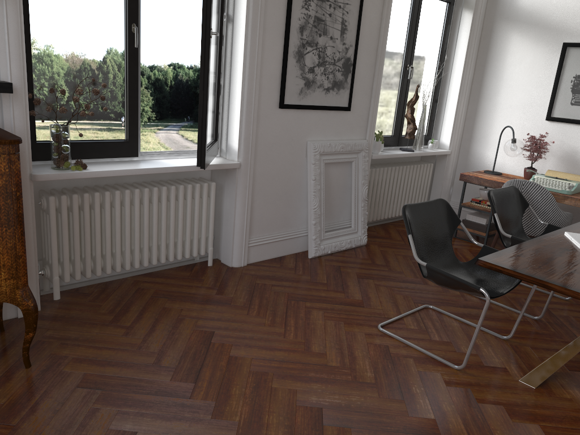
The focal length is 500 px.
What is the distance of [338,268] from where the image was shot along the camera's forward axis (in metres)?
4.47

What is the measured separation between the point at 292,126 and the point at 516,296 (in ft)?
7.80

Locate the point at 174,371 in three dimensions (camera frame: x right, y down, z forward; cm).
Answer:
(-63, 78, 274)

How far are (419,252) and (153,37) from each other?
5.13 metres

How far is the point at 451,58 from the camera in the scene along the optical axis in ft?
19.8

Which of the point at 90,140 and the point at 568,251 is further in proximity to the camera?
the point at 90,140

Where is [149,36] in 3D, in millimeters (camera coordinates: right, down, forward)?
(-1864, -2552, 6677)

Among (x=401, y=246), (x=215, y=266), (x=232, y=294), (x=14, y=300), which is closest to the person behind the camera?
(x=14, y=300)

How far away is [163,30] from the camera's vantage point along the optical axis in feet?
22.3

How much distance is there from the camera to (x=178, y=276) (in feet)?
13.1

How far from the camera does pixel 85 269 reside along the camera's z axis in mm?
3525

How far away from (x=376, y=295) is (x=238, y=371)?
5.08 feet

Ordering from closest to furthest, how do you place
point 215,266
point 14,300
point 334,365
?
point 14,300 < point 334,365 < point 215,266

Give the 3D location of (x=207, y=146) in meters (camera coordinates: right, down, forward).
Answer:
(-0.60, -0.59, 3.65)

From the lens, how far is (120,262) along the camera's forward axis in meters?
3.68

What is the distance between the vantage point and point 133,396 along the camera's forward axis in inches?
98.4

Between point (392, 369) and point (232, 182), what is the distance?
198 centimetres

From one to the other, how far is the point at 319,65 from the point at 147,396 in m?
3.03

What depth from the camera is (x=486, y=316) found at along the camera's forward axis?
3.78 meters

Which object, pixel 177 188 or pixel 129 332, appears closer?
pixel 129 332

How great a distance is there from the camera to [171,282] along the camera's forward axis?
3.86 meters

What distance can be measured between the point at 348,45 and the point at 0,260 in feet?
11.0

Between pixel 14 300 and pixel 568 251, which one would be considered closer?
pixel 14 300
